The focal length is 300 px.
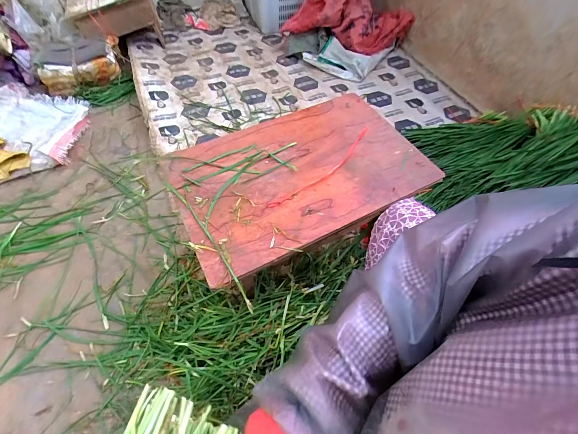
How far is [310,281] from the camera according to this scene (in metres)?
0.82

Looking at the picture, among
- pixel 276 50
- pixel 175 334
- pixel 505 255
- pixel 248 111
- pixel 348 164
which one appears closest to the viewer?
pixel 505 255

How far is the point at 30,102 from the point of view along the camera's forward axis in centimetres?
155.9

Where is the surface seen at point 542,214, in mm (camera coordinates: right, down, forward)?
(225, -2, 263)

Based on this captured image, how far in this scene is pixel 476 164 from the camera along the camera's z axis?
3.599 feet

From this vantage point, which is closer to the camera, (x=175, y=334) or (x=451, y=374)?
(x=451, y=374)

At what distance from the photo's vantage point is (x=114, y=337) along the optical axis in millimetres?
897

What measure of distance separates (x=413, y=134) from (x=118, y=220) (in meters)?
1.30

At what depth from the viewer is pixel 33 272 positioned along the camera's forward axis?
1.04 meters

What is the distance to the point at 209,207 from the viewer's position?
66.2 centimetres

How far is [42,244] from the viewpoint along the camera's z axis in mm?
1101

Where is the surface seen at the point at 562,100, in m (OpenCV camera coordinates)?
(1.012, -0.431, 1.095)

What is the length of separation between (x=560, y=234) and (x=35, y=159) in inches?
68.91

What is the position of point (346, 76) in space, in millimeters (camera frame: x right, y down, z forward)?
(327, -805, 1696)

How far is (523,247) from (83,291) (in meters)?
1.18

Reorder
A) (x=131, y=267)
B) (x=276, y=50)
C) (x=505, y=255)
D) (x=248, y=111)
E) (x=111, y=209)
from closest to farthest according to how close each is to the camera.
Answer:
(x=505, y=255) < (x=131, y=267) < (x=111, y=209) < (x=248, y=111) < (x=276, y=50)

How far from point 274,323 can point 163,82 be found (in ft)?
5.08

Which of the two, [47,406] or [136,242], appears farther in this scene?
[136,242]

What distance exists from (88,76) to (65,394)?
156.7cm

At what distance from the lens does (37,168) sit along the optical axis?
4.359 ft

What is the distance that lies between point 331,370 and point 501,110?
148.6cm

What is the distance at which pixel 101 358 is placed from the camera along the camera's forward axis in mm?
864

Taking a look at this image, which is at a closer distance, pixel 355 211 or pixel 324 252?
pixel 355 211
